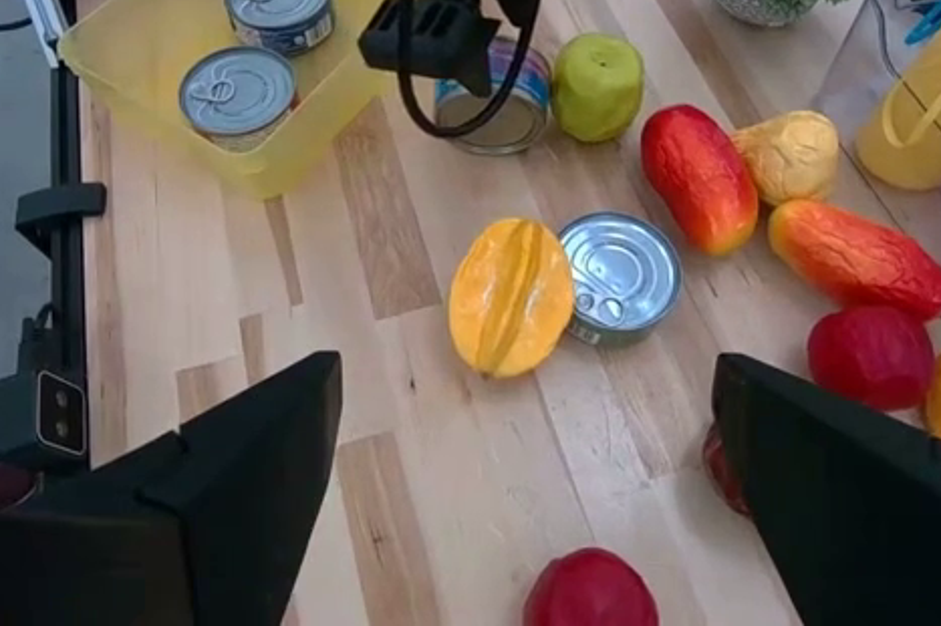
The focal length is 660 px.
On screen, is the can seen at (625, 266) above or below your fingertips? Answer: above
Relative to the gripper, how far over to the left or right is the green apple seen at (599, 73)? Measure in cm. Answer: right by 8.2
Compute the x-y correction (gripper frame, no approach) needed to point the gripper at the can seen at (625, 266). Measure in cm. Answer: right by 9.1, down by 9.2
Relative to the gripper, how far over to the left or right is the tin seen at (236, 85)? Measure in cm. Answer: left by 18.2
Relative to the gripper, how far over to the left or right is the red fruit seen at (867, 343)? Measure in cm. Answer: right by 22.1
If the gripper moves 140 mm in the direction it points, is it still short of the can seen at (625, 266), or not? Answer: yes
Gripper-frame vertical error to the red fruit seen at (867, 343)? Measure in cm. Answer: down by 11.8
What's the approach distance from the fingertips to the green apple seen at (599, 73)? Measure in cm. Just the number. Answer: 38.1
